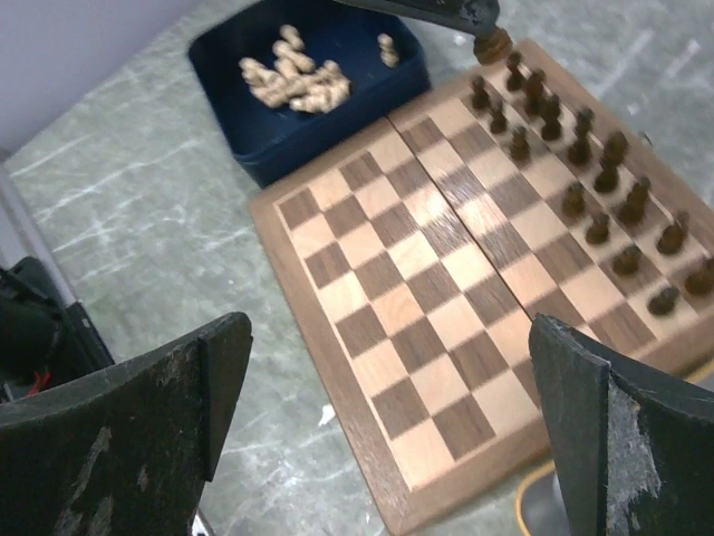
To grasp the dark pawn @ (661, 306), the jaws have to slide right.
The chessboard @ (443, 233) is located 21.8 cm from the end effector's fingertips.
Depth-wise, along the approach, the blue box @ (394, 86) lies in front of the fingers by 29.1 cm.
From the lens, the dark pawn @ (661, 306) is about 29.4 cm away.
